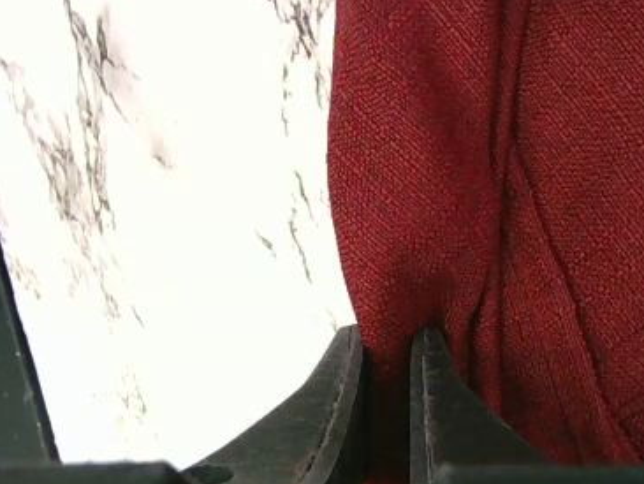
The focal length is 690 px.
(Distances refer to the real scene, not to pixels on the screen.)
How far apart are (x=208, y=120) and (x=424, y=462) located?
15.3 centimetres

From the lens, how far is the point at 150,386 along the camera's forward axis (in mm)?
241

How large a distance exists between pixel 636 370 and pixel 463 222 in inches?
1.67

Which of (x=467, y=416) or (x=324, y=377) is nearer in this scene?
(x=467, y=416)

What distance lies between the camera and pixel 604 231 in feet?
0.407

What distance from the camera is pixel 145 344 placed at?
241 millimetres

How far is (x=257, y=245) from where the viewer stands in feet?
0.658

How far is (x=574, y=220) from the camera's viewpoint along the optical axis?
12.8 cm

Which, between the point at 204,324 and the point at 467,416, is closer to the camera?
the point at 467,416

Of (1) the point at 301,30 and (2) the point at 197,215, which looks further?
(2) the point at 197,215

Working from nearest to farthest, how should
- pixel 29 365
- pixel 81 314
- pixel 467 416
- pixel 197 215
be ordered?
pixel 467 416 < pixel 197 215 < pixel 81 314 < pixel 29 365

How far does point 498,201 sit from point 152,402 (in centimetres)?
15.3

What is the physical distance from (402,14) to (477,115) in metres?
0.024

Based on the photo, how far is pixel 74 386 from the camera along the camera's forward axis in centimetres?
27.4

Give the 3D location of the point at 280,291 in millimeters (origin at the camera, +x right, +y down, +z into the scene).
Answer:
(-11, 14, 196)

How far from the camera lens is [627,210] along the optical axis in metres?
0.121

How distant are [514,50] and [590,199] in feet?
0.110

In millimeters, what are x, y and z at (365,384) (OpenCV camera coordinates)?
(8, 25, 120)

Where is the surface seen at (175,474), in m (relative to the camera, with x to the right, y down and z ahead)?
(-0.008, 0.012, 0.037)

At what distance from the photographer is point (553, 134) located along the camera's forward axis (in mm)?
131

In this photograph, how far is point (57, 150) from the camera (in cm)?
26.9

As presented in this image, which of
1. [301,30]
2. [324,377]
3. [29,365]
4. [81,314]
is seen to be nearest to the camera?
[324,377]

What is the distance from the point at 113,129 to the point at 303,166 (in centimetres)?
8.8
